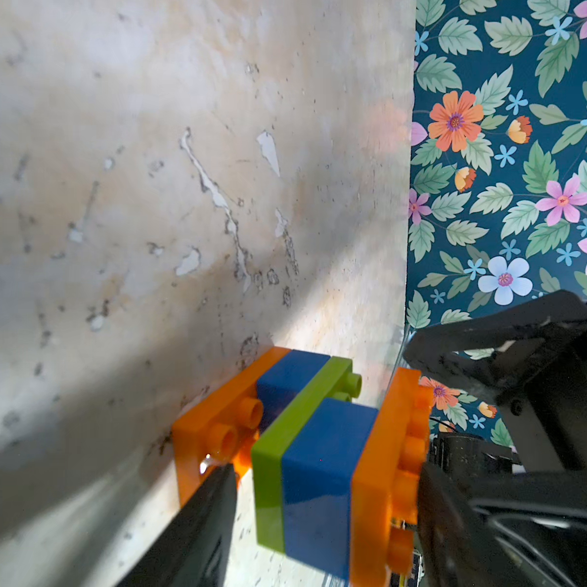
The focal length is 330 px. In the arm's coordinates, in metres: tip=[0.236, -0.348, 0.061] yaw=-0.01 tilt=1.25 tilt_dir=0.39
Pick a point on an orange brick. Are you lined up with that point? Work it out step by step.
Orange brick: at (384, 485)
Where the gripper would land if lowered vertically: (235, 458)
Offset right in the image ≈ -0.012 m, ignoring height (the point only appears right of the landing spot because of the viewpoint)
Offset up in the image ≈ 0.010 m, ignoring height (the point only appears below the landing spot because of the viewpoint)
Image right, in the arm's axes = (cos(yaw), sin(yaw)) = (cos(-0.01), sin(-0.01)) = (1.000, -0.010)
Image up, in the arm's axes = (-sin(yaw), cos(yaw)) = (0.010, 1.000)
Move = offset right × image right + offset up × image up = -0.012 × (1.000, -0.010) + 0.010 × (0.010, 1.000) = (-0.012, 0.010) m
Goal = tip + move = (0.236, -0.348) + (-0.012, 0.010) = (0.224, -0.338) m
Length of the move = √((-0.012)² + 0.010²) = 0.016 m
Lined up (within 0.02 m)? 0.016 < 0.02, so yes
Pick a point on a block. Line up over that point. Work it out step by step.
Block: at (322, 455)
Where the gripper would land if lowered vertically: (235, 458)
Offset right in the image ≈ -0.010 m, ignoring height (the point only appears right of the landing spot because of the viewpoint)
Offset up in the image ≈ 0.013 m
Image right, in the arm's axes = (cos(yaw), sin(yaw)) = (cos(-0.01), sin(-0.01)) = (1.000, -0.010)
Image up, in the arm's axes = (-sin(yaw), cos(yaw)) = (0.010, 1.000)
Move = offset right × image right + offset up × image up = -0.010 × (1.000, -0.010) + 0.013 × (0.010, 1.000) = (-0.010, 0.013) m
Goal = tip + move = (0.236, -0.348) + (-0.010, 0.013) = (0.226, -0.335) m
Length of the move = √((-0.010)² + 0.013²) = 0.016 m
Lined up to begin with (within 0.02 m)? 0.016 < 0.02, so yes
